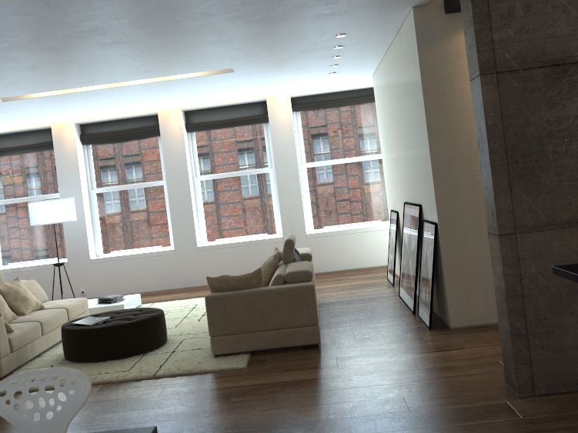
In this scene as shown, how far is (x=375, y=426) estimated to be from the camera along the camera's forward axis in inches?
163

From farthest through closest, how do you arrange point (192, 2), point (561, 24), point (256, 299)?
1. point (256, 299)
2. point (192, 2)
3. point (561, 24)

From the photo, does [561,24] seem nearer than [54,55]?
Yes

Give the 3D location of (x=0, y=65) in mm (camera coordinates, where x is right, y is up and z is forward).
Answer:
(-2822, 1474, 6561)

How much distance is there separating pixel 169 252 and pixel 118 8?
672cm

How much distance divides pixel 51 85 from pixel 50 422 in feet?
19.3

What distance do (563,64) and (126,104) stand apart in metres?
7.22

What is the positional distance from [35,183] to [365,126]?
5827 millimetres

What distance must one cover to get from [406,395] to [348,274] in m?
6.20

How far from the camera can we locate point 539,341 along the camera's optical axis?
4.31 m

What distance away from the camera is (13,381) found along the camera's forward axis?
2872 mm

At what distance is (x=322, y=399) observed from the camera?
4.75 metres

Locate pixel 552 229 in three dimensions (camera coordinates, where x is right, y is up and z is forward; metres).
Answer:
(1.63, -0.08, 4.28)

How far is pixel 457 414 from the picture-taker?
164 inches

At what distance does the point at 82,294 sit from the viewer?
11550 mm

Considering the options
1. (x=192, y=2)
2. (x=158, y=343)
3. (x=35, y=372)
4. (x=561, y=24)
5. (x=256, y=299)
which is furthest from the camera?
(x=158, y=343)

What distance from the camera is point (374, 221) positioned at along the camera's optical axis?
1164 cm

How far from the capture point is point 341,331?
268 inches

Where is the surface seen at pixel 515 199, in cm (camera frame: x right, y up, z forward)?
(141, 11, 428)

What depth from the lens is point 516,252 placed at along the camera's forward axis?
4294 mm

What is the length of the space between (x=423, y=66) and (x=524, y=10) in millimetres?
2068

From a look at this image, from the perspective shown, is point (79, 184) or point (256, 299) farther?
point (79, 184)
